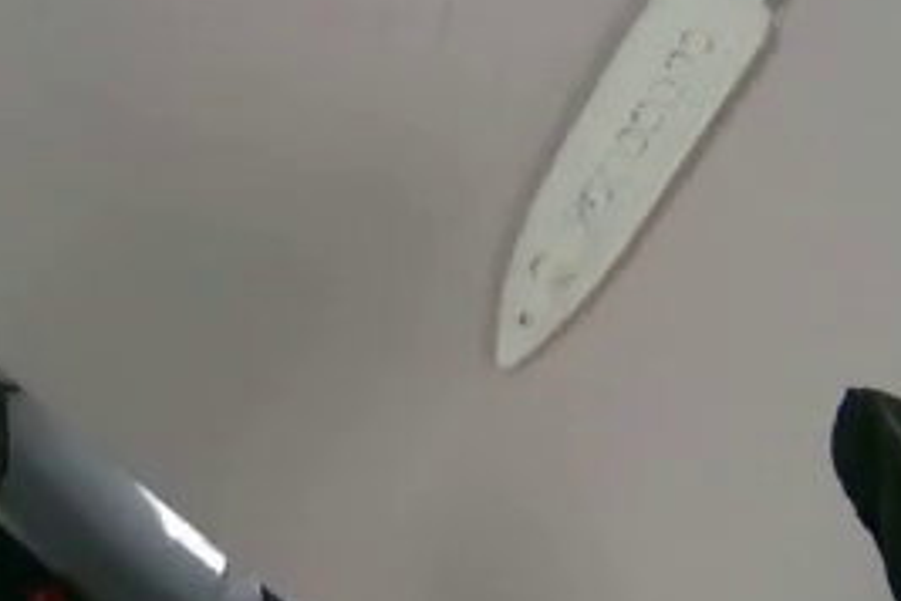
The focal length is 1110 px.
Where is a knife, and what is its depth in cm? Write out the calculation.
Position in the image: (700, 35)
Endpoints: (611, 57), (710, 121)
Size in pixels = √((710 − 611)² + (121 − 57)²) = 118 px
Real size ≈ 3.1 cm
Distance = focal length × real size ÷ size in pixels = 1110 × 3.1 ÷ 118 = 29.2 cm
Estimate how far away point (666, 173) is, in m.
0.289
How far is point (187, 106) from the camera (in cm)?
30.0
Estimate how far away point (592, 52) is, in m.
0.293
